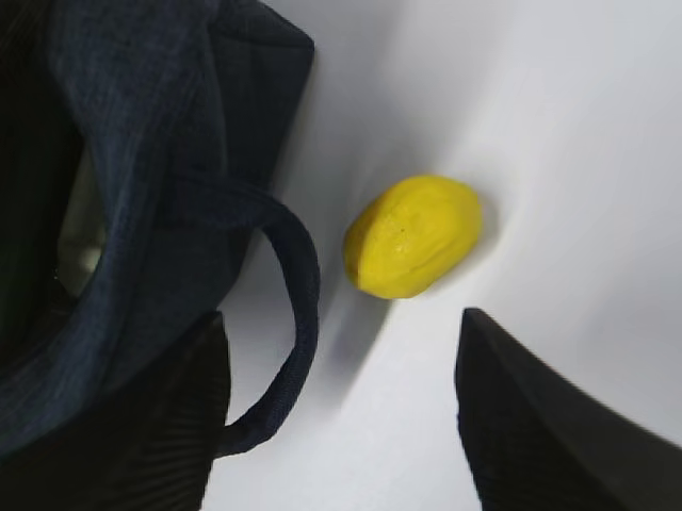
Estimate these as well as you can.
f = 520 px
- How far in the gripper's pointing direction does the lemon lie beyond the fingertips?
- Around 10.6 cm forward.
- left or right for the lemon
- Confirmed: right.
